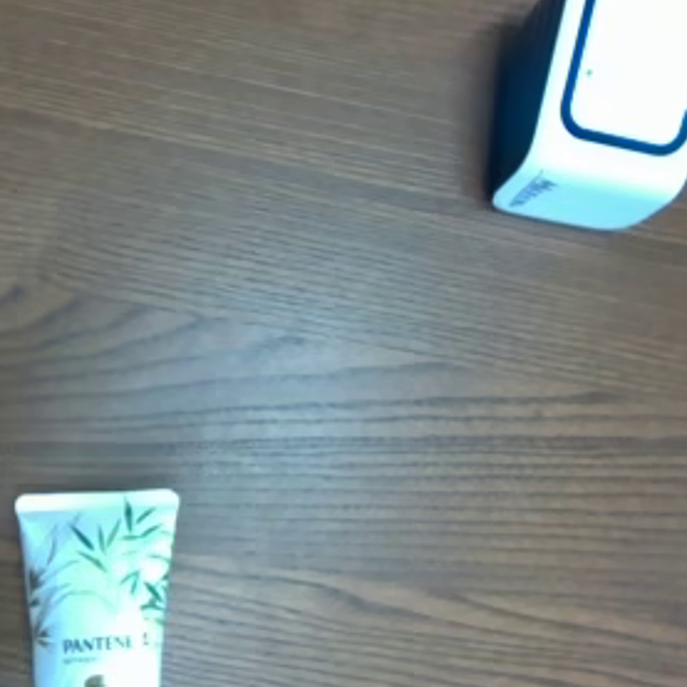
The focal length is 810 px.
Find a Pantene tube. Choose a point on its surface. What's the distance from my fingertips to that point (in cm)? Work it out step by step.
Where the fingertips would meet: pixel (253, 615), depth ~ 9.5 cm
Pantene tube: pixel (97, 534), depth ~ 38.4 cm
Ahead = object depth - fingertip depth = 38.4 - 9.5 = 28.9 cm
Right of the fingertips ~ -7.7 cm
Down from the fingertips ~ 6.4 cm
Straight-line distance = sqrt(ahead**2 + right**2 + down**2) = sqrt(28.9**2 + (-7.7)**2 + 6.4**2) = 30.6 cm
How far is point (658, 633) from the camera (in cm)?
44.2
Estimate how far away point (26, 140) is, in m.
0.414
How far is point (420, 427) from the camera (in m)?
0.433
